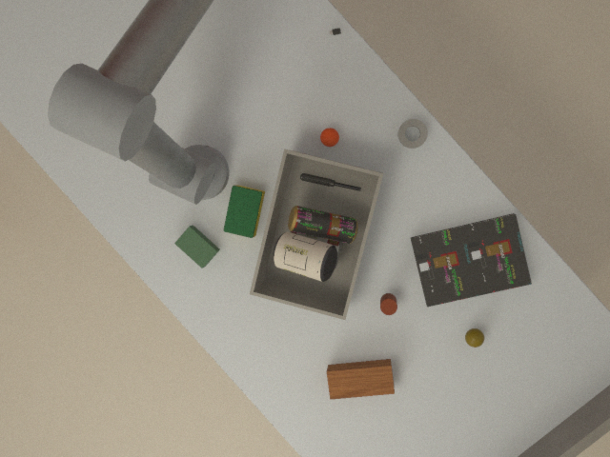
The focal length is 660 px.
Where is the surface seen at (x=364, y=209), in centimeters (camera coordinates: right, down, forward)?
(12.7, -4.0, 139.7)

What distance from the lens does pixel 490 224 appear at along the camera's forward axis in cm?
135.4

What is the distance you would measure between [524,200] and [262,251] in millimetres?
1007

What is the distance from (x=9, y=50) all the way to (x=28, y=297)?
99.7cm

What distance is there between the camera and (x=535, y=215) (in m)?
1.975

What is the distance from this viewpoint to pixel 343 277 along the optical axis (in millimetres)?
1416

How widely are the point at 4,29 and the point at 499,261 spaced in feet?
3.903

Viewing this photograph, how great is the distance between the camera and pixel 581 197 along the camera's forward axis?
1.955 metres

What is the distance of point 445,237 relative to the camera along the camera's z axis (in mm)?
1367

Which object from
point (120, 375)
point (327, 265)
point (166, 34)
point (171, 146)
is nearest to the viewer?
point (166, 34)

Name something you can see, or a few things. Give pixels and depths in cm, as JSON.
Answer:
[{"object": "can", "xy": [322, 225], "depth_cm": 129.6}, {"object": "cylinder", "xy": [388, 304], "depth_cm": 135.3}, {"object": "book", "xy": [471, 260], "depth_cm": 136.5}]

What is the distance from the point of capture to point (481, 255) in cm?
136.2

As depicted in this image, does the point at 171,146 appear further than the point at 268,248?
No

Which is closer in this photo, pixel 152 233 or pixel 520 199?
pixel 152 233

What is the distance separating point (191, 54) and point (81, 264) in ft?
3.335

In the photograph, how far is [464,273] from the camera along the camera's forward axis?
1369mm

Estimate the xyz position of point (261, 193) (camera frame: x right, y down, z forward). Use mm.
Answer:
(-92, -73, 1385)

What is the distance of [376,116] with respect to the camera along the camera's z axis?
1.379 meters
